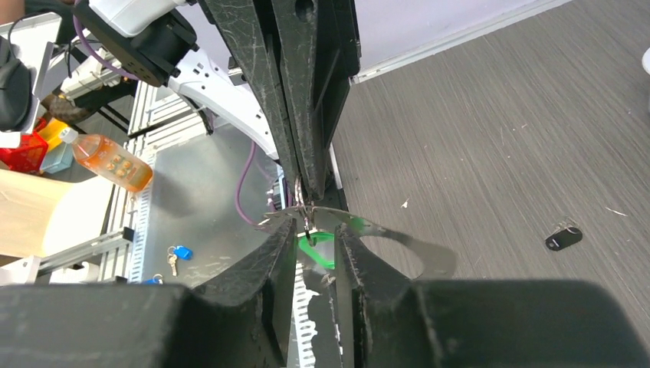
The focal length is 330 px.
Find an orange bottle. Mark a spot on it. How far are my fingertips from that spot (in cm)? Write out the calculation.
Where the fingertips would meet: at (314, 228), depth ≈ 14.9 cm
Orange bottle: at (102, 156), depth ≈ 70.7 cm
Forward = object depth - fingertip depth = 70.7 - 14.9 = 55.8 cm
Right of the fingertips ≈ -46.8 cm
Down from the fingertips ≈ -8.6 cm
Distance = √(forward² + right² + down²) = √(55.8² + (-46.8)² + (-8.6)²) = 73.3 cm
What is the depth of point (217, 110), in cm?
49.2
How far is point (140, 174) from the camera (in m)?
0.79
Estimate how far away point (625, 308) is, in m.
0.41
